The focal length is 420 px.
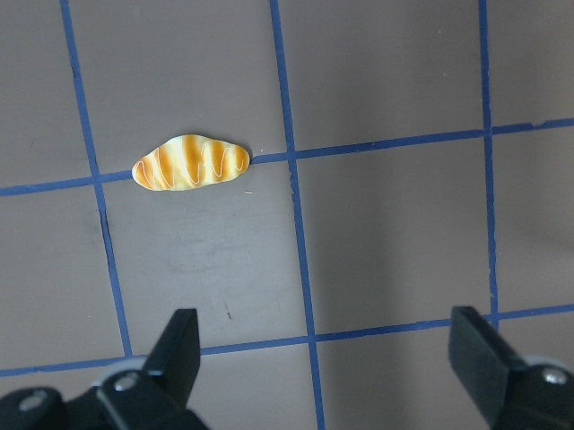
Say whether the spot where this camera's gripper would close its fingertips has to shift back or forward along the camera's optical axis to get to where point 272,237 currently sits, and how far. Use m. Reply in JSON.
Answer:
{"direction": "forward", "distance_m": 0.365}

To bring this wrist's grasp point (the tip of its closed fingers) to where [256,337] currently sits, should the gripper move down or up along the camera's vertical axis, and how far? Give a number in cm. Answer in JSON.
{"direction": "down", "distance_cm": 12.2}

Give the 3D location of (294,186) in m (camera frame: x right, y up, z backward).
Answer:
(0.000, 0.033, -0.515)

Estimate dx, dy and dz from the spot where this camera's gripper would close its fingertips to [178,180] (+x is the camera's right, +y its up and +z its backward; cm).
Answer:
(-14.6, 7.7, -33.0)

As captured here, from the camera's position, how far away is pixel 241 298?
1.760ft

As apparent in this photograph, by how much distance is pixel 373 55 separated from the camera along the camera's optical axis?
49.1cm

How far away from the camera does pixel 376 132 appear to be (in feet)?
1.659

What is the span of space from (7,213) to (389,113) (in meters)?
0.482

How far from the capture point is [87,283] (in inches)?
20.87

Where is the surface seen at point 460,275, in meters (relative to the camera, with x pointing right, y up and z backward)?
(0.212, -0.079, -0.536)

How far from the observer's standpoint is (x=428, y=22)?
487 mm

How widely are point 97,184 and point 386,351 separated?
42.3 centimetres

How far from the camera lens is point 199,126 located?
0.501 meters

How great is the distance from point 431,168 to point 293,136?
6.83 inches

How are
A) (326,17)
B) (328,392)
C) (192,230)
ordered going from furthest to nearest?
(328,392)
(192,230)
(326,17)

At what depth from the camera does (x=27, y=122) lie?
49.7 cm

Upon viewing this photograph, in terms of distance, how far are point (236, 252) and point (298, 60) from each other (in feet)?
0.798

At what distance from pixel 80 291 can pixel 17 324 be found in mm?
96

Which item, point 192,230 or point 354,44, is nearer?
point 354,44

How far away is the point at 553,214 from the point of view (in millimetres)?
524

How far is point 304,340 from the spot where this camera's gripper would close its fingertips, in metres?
0.408

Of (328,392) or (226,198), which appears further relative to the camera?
(328,392)

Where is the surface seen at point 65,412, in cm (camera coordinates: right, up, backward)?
(-5.2, -4.5, -9.4)

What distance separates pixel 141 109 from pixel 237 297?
25.8 centimetres

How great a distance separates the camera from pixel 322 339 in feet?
1.794

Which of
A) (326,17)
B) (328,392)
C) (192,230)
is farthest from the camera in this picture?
(328,392)

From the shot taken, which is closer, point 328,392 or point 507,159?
point 507,159
